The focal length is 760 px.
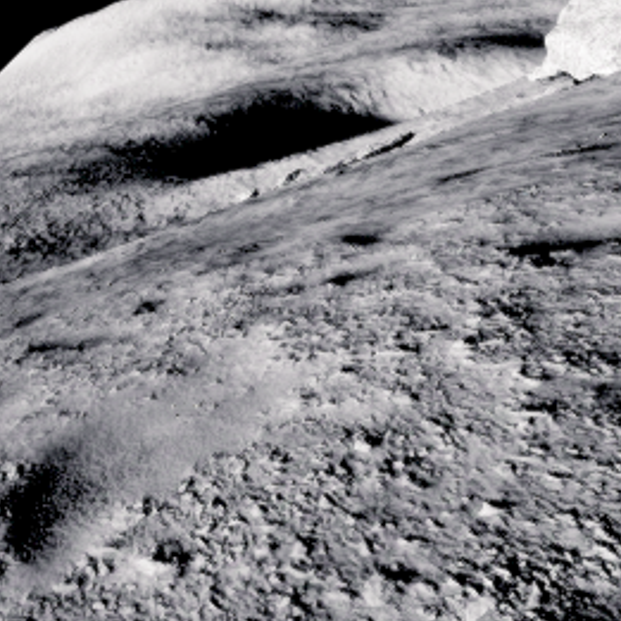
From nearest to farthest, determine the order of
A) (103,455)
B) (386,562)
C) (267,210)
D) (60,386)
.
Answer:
(386,562) → (103,455) → (60,386) → (267,210)

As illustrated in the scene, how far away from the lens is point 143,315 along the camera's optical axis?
6.54 meters

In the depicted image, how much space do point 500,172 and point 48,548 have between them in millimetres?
6867

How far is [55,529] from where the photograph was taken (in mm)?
2757

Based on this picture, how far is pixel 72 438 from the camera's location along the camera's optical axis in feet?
12.1

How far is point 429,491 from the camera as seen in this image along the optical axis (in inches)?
94.5

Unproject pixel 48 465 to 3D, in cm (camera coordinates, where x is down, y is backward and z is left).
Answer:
(72, -340, 122)

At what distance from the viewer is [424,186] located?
10.3 meters

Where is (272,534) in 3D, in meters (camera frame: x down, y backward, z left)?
(0.69, -2.36, 0.13)

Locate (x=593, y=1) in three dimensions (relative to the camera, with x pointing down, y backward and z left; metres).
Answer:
(-10.77, -27.91, -9.58)

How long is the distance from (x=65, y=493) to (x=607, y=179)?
443cm

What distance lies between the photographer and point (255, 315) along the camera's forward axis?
515cm

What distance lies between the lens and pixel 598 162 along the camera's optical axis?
6.68m

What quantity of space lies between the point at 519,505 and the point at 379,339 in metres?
1.66

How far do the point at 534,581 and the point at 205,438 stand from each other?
1.63 meters

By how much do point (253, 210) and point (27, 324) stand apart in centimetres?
957

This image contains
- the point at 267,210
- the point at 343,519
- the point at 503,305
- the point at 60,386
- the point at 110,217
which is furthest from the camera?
the point at 110,217

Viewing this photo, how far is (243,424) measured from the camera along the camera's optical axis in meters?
3.28

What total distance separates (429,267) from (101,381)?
2157 mm

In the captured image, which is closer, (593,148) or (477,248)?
(477,248)

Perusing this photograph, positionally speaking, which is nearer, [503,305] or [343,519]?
[343,519]

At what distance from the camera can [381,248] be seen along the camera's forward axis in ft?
19.1

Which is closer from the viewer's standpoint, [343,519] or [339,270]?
[343,519]
